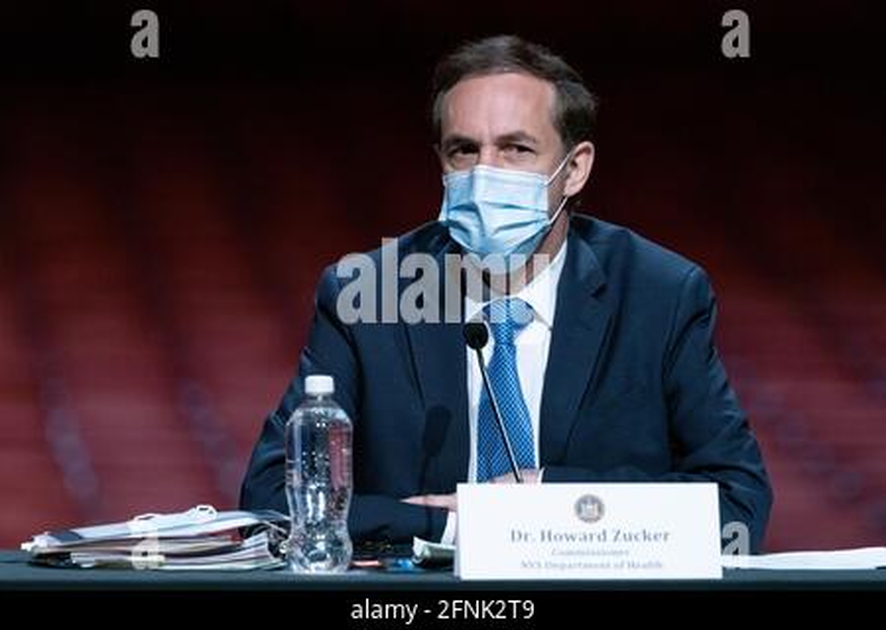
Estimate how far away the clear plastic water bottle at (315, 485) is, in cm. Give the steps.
Edges: (320, 374), (320, 573)
True span ≈ 31.9 cm
Apparent span = 573 - 374 = 199 px
Focal length ≈ 3380 px
Distance = focal length × true span / apparent span = 3380 × 31.9 / 199 = 541.8 cm
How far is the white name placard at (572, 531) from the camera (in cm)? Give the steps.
Edges: (456, 535), (720, 533)
True span ≈ 31.6 cm
Apparent span = √((720 - 456)² + (535 - 533)²) = 264 px
Distance = focal length × true span / apparent span = 3380 × 31.6 / 264 = 404.6 cm
